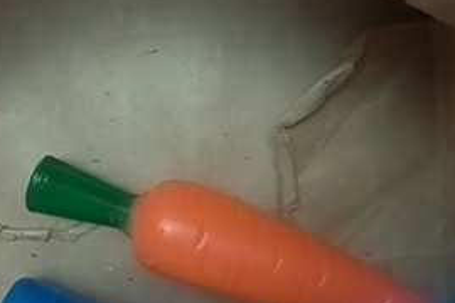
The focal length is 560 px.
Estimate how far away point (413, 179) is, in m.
0.176
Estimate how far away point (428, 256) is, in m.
0.178
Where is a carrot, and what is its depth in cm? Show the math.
Position in the image: (198, 236)
Endpoints: (214, 292), (249, 206)
Size in the image = √((249 − 214)² + (292 − 206)²) = 93 px
Physical size ≈ 2.7 cm
Distance from the camera = focal length × physical size ÷ size in the image = 560 × 2.7 ÷ 93 = 16.3 cm
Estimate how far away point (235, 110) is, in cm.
17.7
